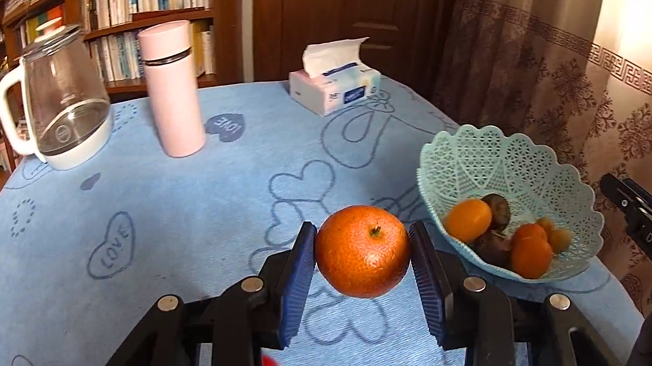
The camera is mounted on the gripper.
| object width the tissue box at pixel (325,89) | 13.2 centimetres. |
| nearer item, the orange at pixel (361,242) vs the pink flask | The orange. |
